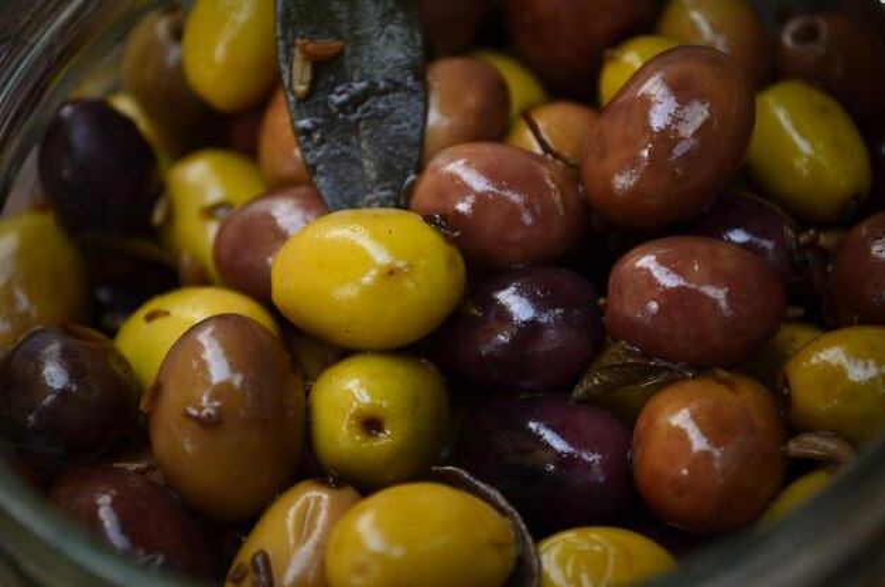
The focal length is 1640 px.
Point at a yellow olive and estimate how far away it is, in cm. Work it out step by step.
Location: (226, 417)
Opposite edges: (226, 314), (228, 521)
Size in pixels = √((228 − 226)² + (521 − 314)²) = 207 px
Real size ≈ 2.2 cm
Depth = focal length × real size / size in pixels = 1640 × 2.2 / 207 = 17.4 cm
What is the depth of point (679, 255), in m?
0.177
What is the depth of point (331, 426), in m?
0.180
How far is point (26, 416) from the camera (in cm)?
18.0
